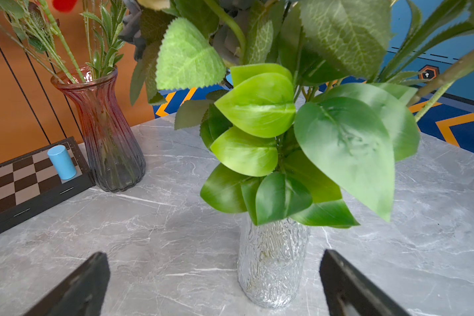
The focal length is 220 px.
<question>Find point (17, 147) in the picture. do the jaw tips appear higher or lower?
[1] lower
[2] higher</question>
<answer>[1] lower</answer>
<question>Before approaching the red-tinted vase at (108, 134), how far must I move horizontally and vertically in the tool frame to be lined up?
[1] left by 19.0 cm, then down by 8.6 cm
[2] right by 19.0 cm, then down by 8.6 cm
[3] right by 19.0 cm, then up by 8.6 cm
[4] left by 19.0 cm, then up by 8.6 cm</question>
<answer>[1] left by 19.0 cm, then down by 8.6 cm</answer>
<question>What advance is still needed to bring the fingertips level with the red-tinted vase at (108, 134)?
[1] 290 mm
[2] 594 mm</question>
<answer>[1] 290 mm</answer>
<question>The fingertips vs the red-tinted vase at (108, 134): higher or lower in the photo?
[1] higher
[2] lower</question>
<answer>[2] lower</answer>
